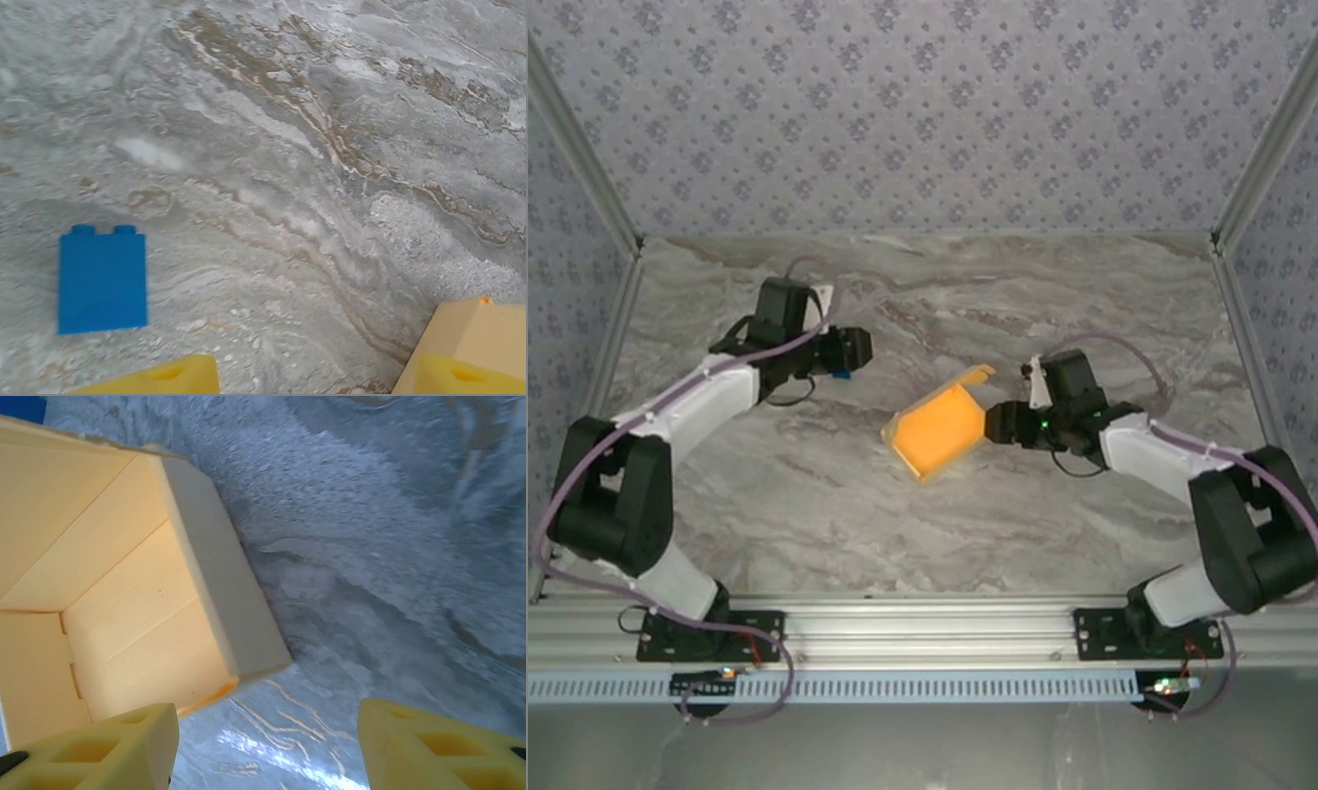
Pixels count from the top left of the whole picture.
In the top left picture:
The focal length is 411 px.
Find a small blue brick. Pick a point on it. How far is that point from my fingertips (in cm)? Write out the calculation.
Where the fingertips would meet: pixel (315, 377), depth ≈ 9.3 cm
Small blue brick: pixel (102, 279), depth ≈ 16.1 cm
Forward = object depth − fingertip depth = 16.1 − 9.3 = 6.8 cm
Right of the fingertips ≈ -8.3 cm
Down from the fingertips ≈ -1.3 cm
Straight-line distance = √(forward² + right² + down²) = √(6.8² + (-8.3)² + (-1.3)²) = 10.8 cm
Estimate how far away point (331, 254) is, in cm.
24.6
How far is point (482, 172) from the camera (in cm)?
32.3
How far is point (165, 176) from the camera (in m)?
0.213
